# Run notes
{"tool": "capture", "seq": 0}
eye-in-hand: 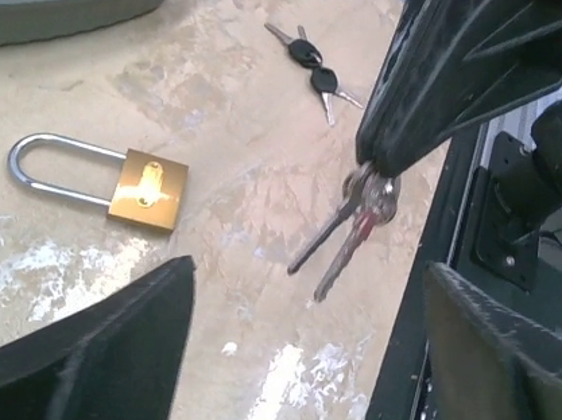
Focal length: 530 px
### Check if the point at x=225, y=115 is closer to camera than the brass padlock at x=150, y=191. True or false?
False

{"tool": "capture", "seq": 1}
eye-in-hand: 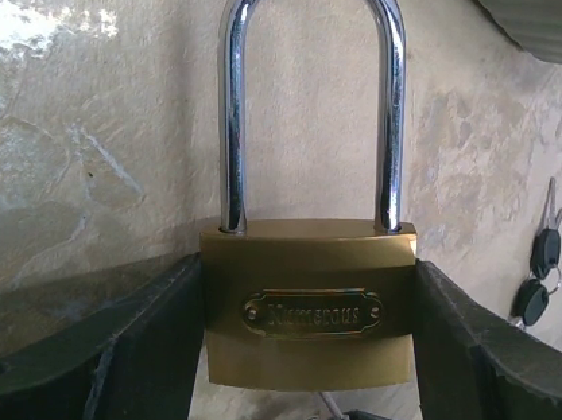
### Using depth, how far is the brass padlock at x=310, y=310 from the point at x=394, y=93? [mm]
They're about 59 millimetres apart.

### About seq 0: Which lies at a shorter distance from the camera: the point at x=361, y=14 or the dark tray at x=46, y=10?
The dark tray at x=46, y=10 is the nearer one.

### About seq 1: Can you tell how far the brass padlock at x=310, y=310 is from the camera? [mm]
Its depth is about 138 millimetres.

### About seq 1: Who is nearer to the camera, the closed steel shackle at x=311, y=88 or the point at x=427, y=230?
The closed steel shackle at x=311, y=88, by the look of it.

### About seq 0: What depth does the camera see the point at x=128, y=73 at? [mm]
Estimated at 444 millimetres.

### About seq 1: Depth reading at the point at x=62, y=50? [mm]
119 millimetres, roughly.

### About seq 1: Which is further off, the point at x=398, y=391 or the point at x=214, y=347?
The point at x=398, y=391, by depth.

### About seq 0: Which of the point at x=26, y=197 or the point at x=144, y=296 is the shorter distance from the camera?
The point at x=144, y=296, it seems.

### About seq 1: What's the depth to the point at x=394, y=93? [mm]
Estimated at 124 millimetres.

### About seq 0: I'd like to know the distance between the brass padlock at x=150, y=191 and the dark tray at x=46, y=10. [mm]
Close to 148 millimetres.

